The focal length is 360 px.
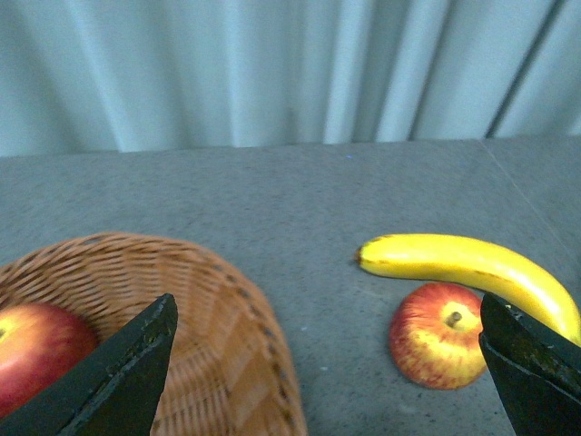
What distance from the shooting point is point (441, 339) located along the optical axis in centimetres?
23.4

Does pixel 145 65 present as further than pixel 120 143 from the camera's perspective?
No

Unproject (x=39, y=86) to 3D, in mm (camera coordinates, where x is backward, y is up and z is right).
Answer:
(-411, 157, -288)

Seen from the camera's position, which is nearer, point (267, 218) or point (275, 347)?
point (275, 347)

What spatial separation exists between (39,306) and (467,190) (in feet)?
1.42

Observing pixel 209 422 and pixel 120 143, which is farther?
pixel 120 143

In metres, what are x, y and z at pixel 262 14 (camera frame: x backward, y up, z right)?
(-0.365, 0.211, -0.028)

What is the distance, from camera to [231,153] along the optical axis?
0.46m

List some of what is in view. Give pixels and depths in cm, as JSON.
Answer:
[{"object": "table apple", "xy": [441, 333], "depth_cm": 23.6}]

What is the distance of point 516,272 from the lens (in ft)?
1.00

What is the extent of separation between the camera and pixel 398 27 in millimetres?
410

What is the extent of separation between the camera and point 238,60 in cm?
38.7

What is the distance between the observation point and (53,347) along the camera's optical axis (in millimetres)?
209

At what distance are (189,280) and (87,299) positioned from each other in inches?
3.23

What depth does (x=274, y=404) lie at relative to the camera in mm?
199

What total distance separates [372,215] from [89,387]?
354mm

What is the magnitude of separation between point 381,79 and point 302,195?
187mm

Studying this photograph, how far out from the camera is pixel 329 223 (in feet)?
1.25
